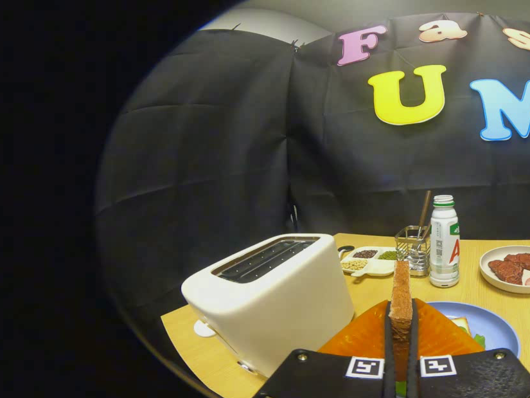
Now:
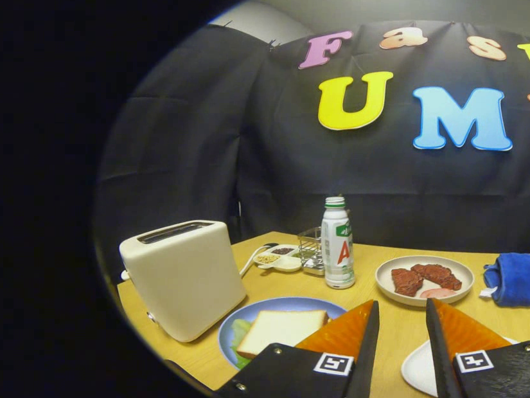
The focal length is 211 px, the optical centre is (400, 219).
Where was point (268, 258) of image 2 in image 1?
[355, 263]
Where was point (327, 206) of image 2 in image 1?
[437, 205]
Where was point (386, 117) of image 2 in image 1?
[447, 111]
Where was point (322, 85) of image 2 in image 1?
[371, 80]
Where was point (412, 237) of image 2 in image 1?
[489, 228]
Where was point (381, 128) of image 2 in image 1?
[444, 122]
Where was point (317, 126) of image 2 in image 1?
[376, 123]
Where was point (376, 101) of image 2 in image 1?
[436, 94]
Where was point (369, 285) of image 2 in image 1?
[473, 280]
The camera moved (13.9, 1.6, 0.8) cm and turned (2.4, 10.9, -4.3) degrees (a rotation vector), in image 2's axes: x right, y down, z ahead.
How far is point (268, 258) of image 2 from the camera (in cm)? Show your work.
Same point in image 1: (355, 263)
Lens distortion: too large to triangulate
Estimated depth ~ 49.5 cm
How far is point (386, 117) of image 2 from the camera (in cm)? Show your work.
Same point in image 1: (447, 111)
Lens distortion: too large to triangulate
Estimated depth ~ 72.1 cm
